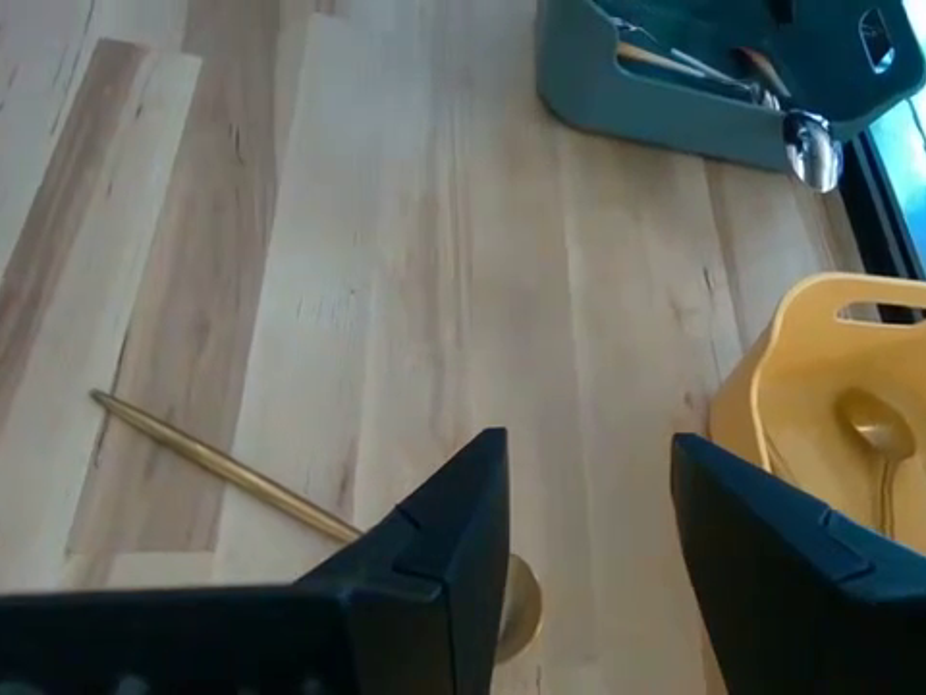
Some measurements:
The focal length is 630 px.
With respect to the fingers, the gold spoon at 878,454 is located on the right.
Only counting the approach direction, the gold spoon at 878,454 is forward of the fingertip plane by 166 mm.
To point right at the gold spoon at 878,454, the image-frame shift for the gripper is down.
